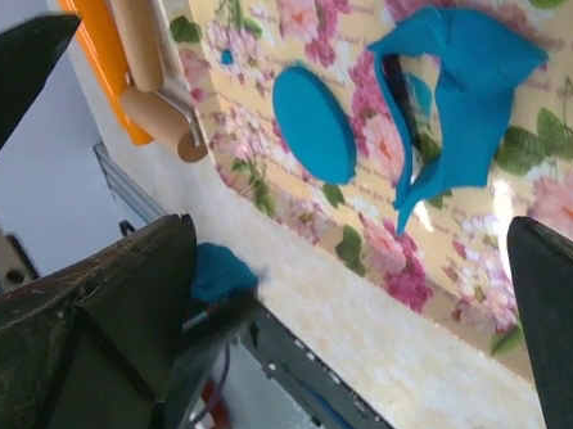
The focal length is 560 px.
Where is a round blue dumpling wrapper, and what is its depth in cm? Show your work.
Pixel: (308, 112)
Endpoints: (281, 72), (347, 181)
Apparent size = √((347 − 281)² + (181 − 72)²) = 127 px
True size ≈ 6.5 cm
Depth = focal length × true size ÷ apparent size = 560 × 6.5 ÷ 127 = 28.7 cm
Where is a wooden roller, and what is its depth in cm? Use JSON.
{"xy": [149, 111], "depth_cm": 43.9}
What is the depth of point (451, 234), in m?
0.247
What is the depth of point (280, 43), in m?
0.282
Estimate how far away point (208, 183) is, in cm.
48.6
